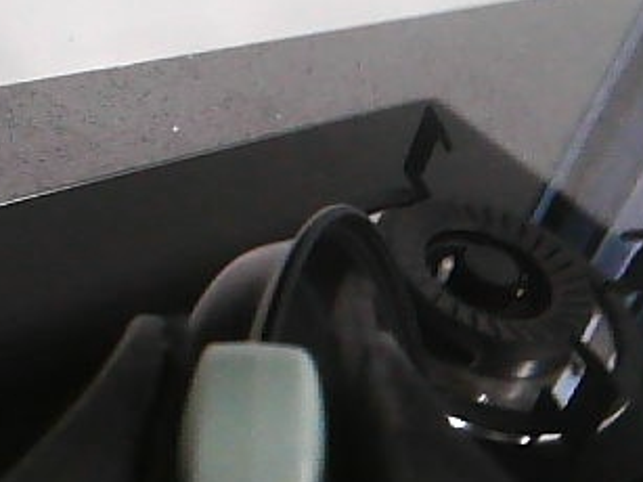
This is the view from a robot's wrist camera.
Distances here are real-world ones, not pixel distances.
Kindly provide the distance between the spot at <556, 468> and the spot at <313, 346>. approx. 377 millimetres
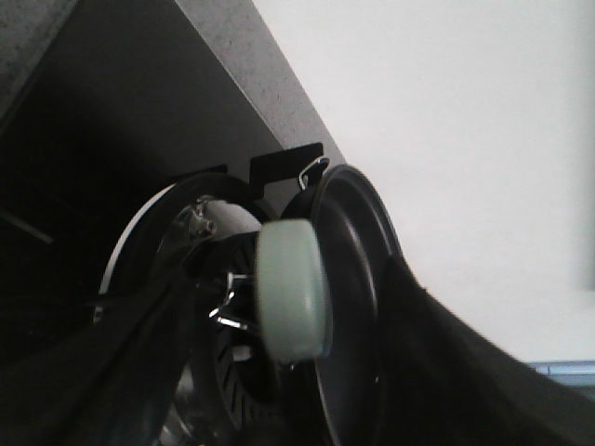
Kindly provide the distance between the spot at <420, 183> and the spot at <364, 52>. approx. 210 millimetres
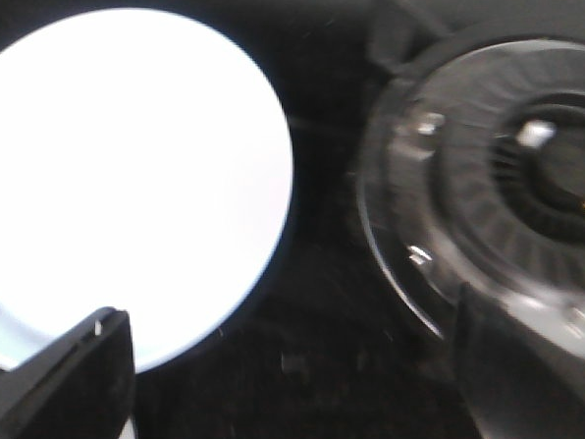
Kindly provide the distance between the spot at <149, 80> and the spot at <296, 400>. approx. 179 millimetres
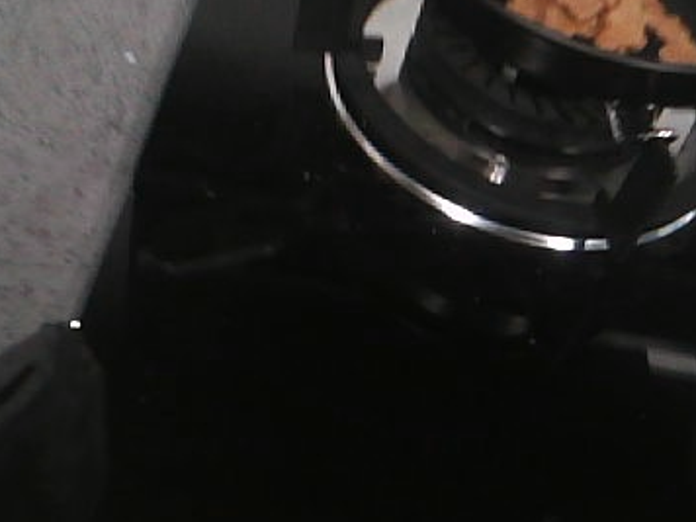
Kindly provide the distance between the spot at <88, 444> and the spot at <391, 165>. approx. 270 millimetres
